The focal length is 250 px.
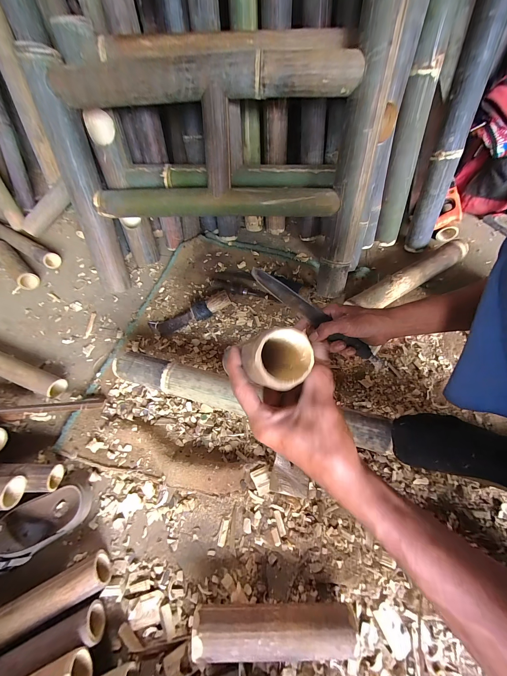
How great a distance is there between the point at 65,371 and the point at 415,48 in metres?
1.05

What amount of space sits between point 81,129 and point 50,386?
0.58m

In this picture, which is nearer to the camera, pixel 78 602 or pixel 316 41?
pixel 78 602

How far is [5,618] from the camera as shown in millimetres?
399

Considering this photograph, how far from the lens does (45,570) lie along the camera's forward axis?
492 mm

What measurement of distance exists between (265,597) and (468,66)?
3.608 feet

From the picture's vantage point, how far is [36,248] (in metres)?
0.81

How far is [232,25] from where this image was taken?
1.816 ft

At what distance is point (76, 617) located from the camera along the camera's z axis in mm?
407

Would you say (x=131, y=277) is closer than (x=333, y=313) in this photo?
No

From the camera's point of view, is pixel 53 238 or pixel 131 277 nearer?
pixel 131 277

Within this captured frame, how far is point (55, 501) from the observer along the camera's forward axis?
1.657ft

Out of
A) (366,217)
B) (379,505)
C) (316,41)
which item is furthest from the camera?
(366,217)

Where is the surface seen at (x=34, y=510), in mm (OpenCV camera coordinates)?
(-433, 341, 498)

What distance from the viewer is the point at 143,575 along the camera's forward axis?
452mm

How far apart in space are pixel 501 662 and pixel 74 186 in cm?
91.8

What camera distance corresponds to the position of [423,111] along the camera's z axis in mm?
575

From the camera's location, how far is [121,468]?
0.54 m

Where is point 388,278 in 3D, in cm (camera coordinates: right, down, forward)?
(36.1, -15.9, 67.5)

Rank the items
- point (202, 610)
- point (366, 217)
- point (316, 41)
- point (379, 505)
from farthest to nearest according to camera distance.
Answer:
point (366, 217)
point (316, 41)
point (202, 610)
point (379, 505)

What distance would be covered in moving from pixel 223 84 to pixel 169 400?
2.153 feet

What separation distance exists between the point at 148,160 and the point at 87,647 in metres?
1.01

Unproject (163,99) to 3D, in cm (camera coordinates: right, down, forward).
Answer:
(-17.8, -47.4, 50.0)
